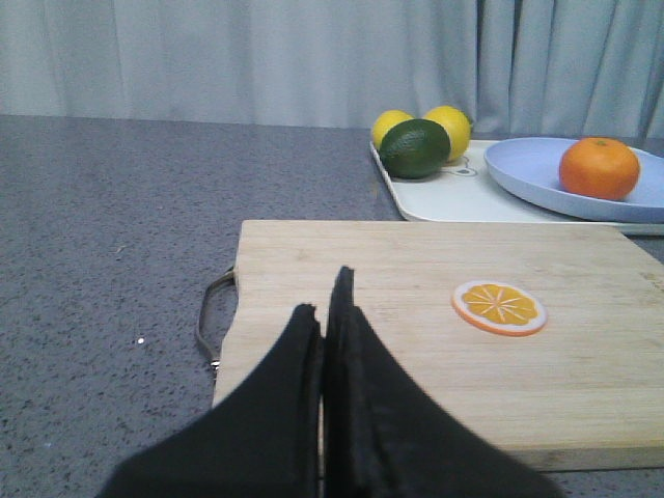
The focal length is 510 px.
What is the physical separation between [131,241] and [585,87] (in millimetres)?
709

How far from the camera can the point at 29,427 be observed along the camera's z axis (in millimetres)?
241

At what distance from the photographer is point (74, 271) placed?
1.213ft

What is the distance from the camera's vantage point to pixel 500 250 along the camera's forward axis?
0.41m

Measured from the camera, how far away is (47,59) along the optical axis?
0.69 metres

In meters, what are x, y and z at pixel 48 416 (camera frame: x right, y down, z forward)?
(-0.138, 0.092, 0.248)

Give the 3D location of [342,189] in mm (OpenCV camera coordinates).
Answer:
(11, -40, 550)

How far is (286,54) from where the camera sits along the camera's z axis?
72.6cm

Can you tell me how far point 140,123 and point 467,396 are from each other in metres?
0.64

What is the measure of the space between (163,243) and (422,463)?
38.5 cm

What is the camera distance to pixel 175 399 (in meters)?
0.26

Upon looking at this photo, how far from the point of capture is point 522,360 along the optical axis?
0.936 feet

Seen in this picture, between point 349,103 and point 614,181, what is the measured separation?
393mm

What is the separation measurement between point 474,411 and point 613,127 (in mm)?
743

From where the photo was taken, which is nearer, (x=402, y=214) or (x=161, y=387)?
(x=161, y=387)

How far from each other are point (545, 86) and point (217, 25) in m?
0.50

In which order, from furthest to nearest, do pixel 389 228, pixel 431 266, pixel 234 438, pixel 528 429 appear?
pixel 389 228 > pixel 431 266 > pixel 528 429 > pixel 234 438

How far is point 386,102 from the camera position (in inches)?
30.64

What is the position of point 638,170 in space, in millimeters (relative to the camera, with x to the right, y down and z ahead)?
(308, -56, 516)

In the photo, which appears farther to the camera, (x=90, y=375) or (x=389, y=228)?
(x=389, y=228)

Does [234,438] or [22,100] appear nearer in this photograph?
[234,438]

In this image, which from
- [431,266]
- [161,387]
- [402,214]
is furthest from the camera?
[402,214]

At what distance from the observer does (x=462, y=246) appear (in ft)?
1.34
